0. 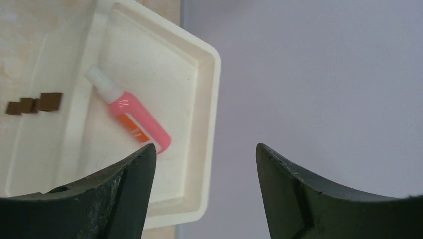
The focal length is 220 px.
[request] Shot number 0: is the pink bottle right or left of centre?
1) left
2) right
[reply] 1) left
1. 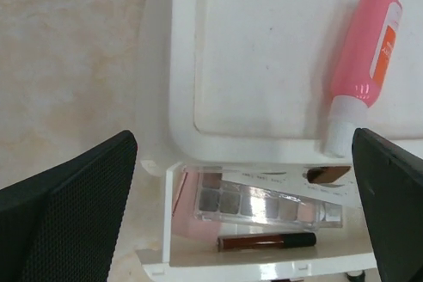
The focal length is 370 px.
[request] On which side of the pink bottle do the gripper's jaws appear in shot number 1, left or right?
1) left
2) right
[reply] 1) left
